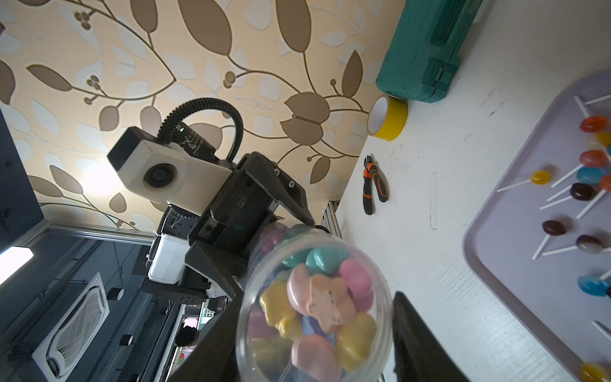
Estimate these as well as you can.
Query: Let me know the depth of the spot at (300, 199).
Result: 19.6 centimeters
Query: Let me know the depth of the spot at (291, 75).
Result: 58.4 centimeters
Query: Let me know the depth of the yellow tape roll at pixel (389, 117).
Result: 45.2 centimeters
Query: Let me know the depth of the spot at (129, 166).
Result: 15.5 centimeters
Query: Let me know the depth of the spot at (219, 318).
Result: 7.9 centimeters
